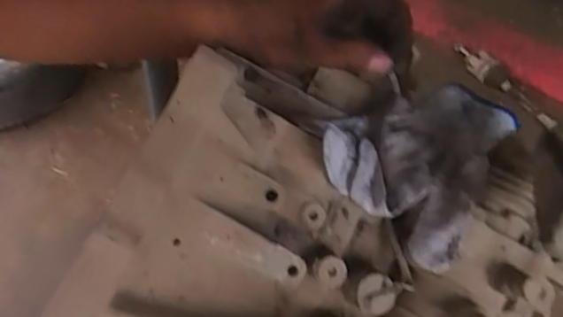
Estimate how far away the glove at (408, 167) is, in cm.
35.4
